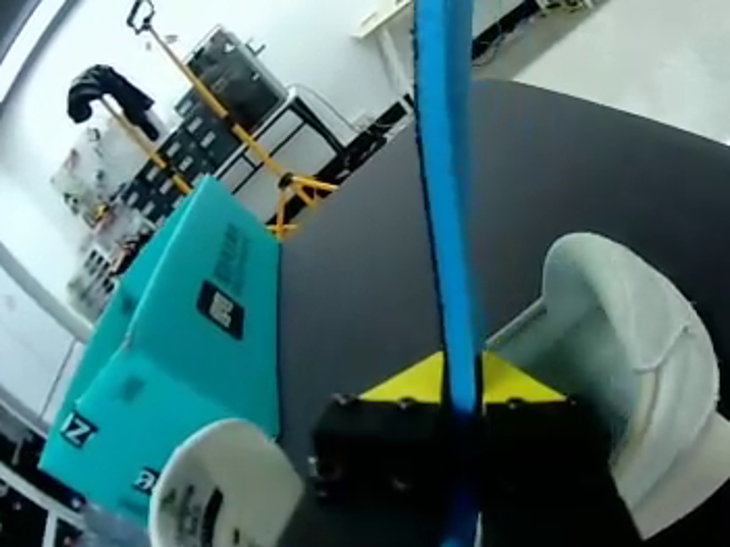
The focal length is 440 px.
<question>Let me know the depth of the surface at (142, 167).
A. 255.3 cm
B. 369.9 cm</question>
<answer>A.</answer>
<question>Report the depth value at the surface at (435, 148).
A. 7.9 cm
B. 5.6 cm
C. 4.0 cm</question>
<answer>A.</answer>
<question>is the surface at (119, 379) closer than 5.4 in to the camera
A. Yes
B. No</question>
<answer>B.</answer>
